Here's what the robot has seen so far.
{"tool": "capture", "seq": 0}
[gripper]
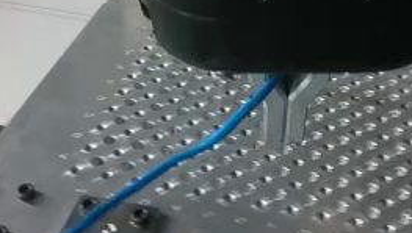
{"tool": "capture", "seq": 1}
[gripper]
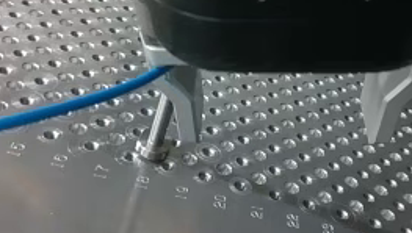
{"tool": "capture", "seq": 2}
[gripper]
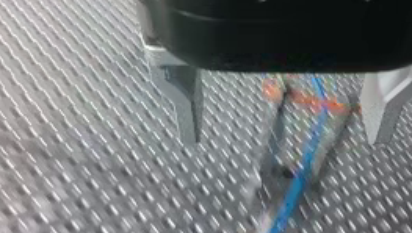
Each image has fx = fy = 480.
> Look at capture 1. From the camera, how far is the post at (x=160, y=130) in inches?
About 9.7 inches.
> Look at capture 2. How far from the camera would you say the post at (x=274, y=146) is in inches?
About 17.3 inches.
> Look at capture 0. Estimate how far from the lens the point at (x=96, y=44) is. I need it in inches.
About 16.4 inches.
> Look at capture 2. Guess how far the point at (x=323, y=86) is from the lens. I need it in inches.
About 21.9 inches.
